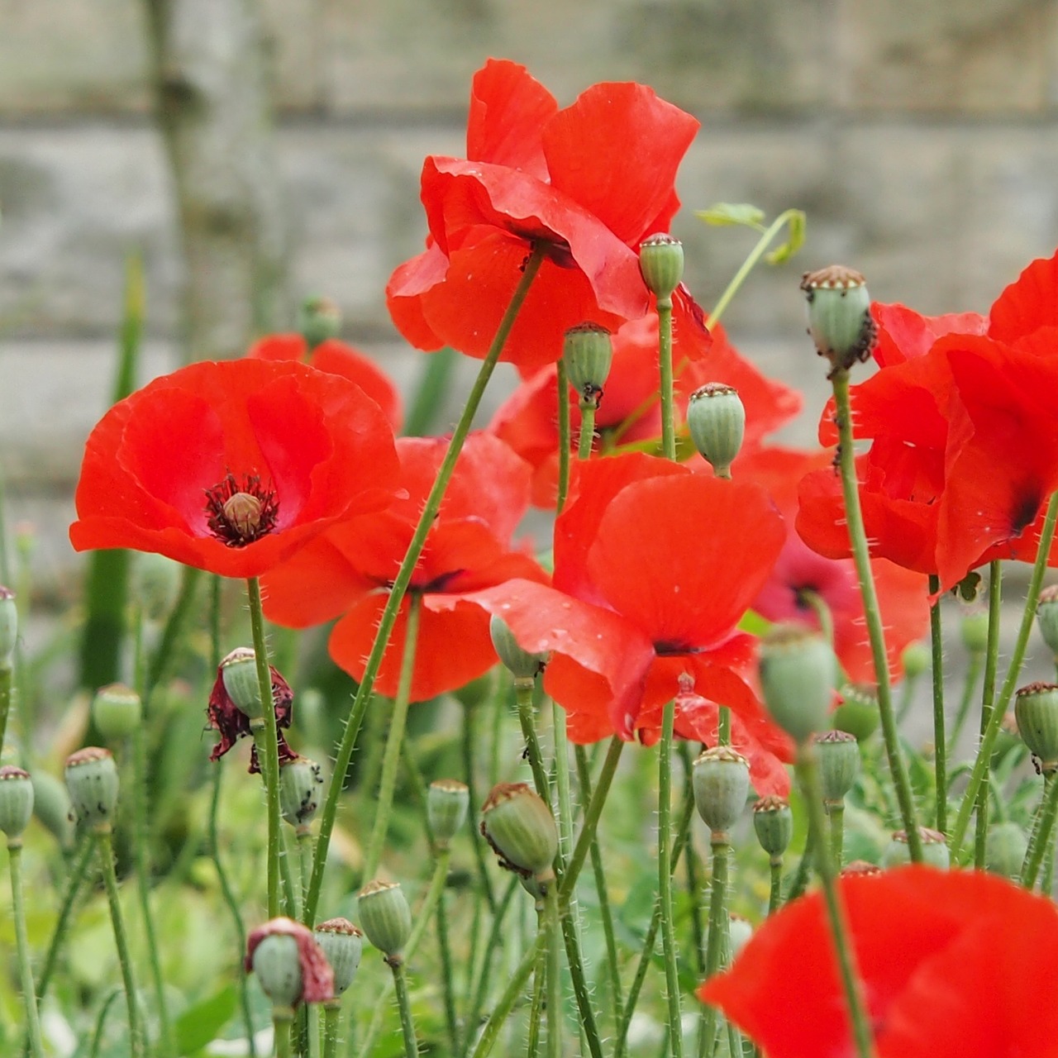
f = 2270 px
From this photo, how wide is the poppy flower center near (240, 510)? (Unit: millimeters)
Approx. 17mm.
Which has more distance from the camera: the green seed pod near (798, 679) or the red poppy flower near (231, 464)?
The red poppy flower.
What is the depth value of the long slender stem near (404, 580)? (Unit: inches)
Approx. 18.7in.
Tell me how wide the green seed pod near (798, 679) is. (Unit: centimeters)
Approx. 1.2cm.
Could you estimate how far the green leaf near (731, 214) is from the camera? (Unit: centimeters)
Approx. 66.3cm.
